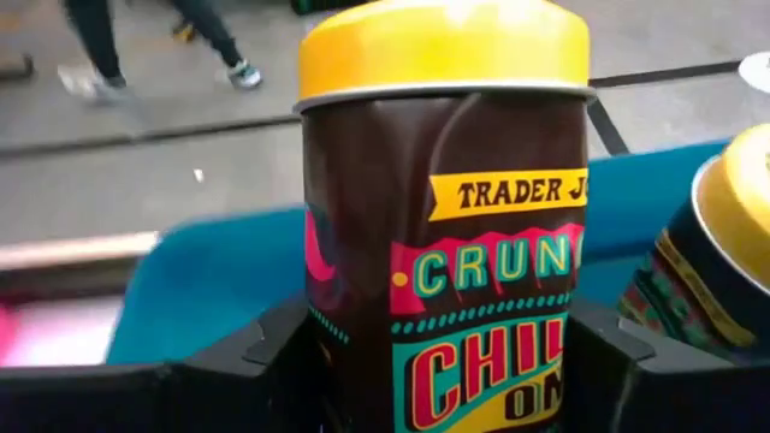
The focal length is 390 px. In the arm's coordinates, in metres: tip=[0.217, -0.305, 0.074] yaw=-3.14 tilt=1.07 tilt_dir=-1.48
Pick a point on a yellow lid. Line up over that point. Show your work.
Yellow lid: pixel (445, 48)
Spot straight below the gripper: (432, 283)
Error right in the picture ≈ 0.007 m
Error up in the picture ≈ -0.001 m
Picture right, in the arm's axes = (cos(yaw), sin(yaw)) = (cos(-3.14), sin(-3.14)) = (-1.000, -0.002)
Picture up, in the arm's axes = (-sin(yaw), cos(yaw)) = (0.002, -1.000)
Move = error right × picture right + error up × picture up = 0.007 × (-1.000, -0.002) + (-0.001) × (0.002, -1.000) = (-0.007, 0.001) m
Target = tip + move = (0.217, -0.305) + (-0.007, 0.001) = (0.210, -0.304) m
Length of the move = √((-0.007)² + 0.001²) = 0.007 m
Lined up already (within 0.02 m)? 0.007 < 0.02, so yes
